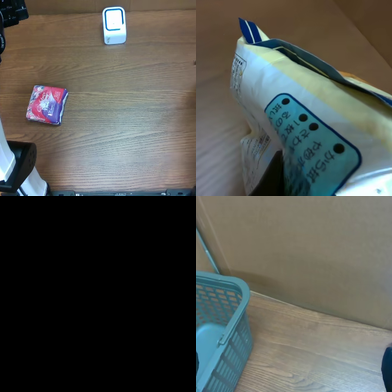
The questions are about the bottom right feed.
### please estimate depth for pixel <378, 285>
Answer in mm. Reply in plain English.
In camera coordinates, pixel <378, 285> has a depth of 531 mm.

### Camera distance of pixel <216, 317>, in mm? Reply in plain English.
The camera sees pixel <216, 317> at a depth of 631 mm.

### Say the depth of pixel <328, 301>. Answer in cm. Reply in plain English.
From where the picture was taken, pixel <328, 301> is about 67.3 cm away.

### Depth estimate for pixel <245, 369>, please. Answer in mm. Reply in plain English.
Pixel <245, 369> lies at roughly 582 mm from the camera.

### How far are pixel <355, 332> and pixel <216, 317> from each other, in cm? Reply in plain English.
Measured point to point, pixel <355, 332> and pixel <216, 317> are 51.2 cm apart.

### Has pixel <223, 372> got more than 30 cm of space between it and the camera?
yes

